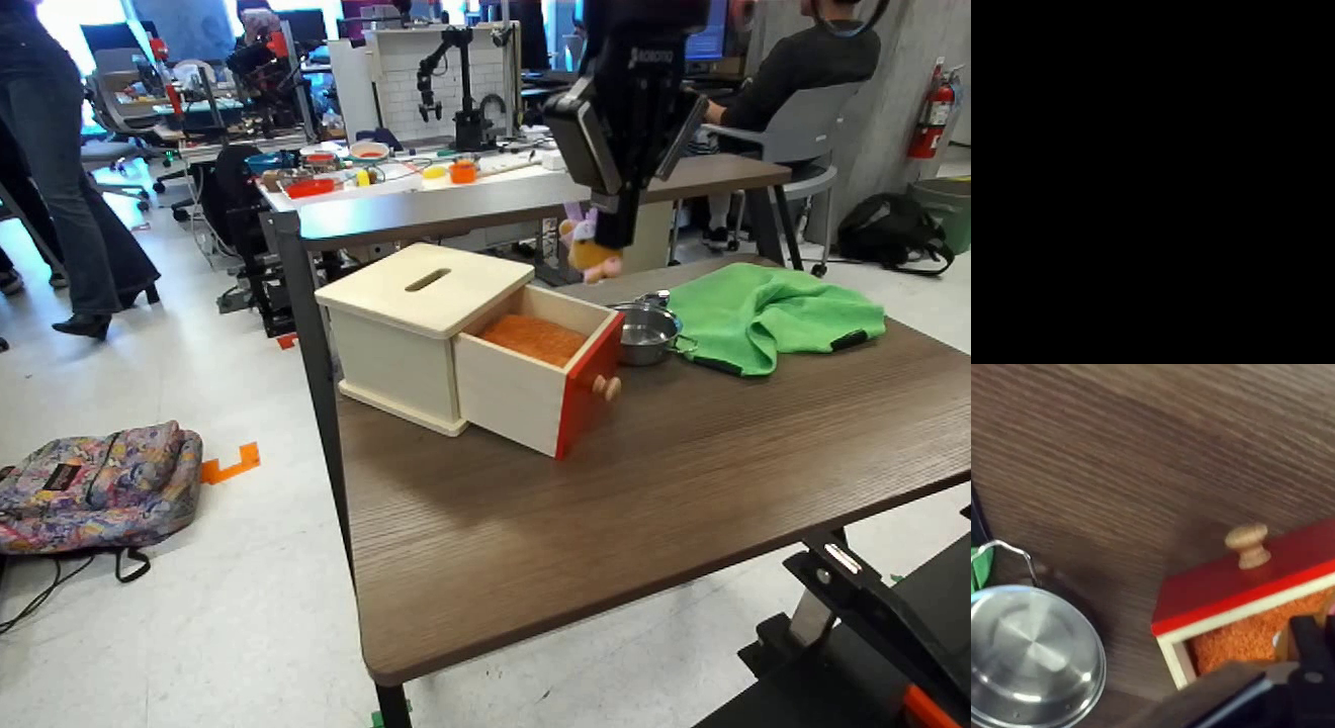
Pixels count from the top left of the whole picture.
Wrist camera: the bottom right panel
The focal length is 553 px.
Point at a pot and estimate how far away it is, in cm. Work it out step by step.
Position in the image: (1020, 662)
Edge pixels: (973, 721), (1058, 595)
Span in the image = √((1058 - 973)² + (721 - 595)²) = 152 px
True span ≈ 9.4 cm
Distance = focal length · true span / span in the image = 553 · 9.4 / 152 = 34.2 cm
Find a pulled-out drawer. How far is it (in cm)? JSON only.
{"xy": [1272, 576], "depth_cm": 25.6}
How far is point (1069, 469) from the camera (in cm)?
32.2
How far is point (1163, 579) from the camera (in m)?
0.349
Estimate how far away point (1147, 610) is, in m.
0.357
